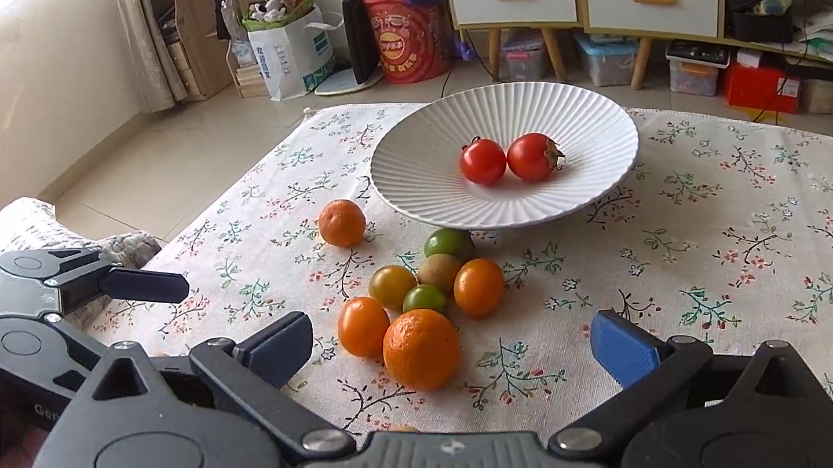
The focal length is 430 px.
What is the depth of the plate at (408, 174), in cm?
31.8
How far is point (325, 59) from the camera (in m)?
1.579
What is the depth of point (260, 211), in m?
0.390
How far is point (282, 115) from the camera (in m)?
1.459
